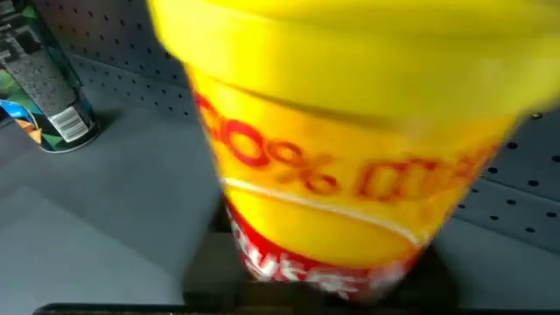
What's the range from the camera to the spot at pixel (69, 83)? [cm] approx. 29.4 centimeters
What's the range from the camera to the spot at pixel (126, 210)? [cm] approx. 26.4 centimeters
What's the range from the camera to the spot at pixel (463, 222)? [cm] approx. 24.9 centimeters
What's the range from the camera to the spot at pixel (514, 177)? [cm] approx. 20.9 centimeters
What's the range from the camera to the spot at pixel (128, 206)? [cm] approx. 26.7 centimeters
